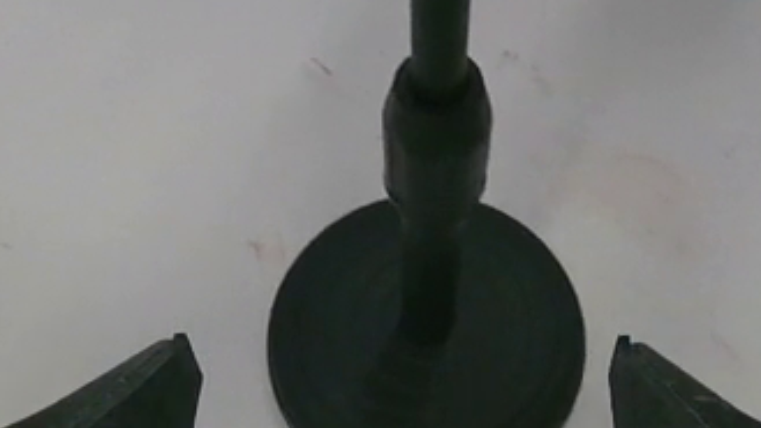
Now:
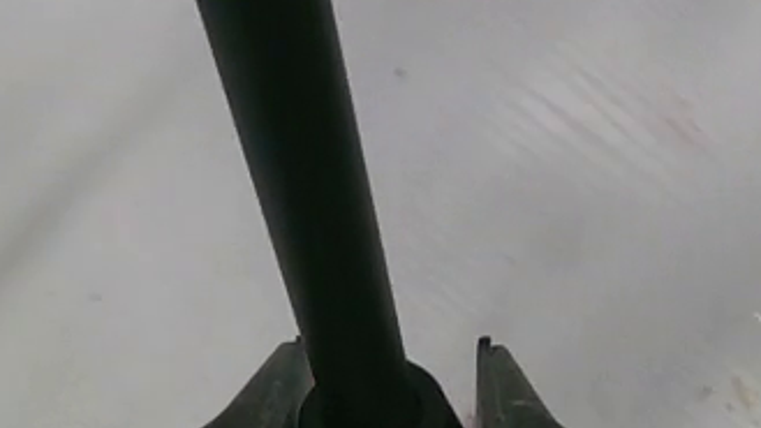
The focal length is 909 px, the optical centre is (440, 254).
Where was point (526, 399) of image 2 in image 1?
on the gripper
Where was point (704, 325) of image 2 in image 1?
out of view
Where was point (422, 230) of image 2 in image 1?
out of view
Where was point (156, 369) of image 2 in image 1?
out of view
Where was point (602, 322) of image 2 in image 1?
out of view
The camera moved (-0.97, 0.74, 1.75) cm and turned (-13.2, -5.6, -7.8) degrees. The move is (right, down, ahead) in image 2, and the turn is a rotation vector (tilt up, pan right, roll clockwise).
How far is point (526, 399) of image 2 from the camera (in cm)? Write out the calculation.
Match in image 1: it moves with the camera, so can't triangulate
Depth ≈ 11.8 cm
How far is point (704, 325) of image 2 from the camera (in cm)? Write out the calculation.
Match in image 1: out of view, so can't triangulate
Depth ≈ 28.8 cm
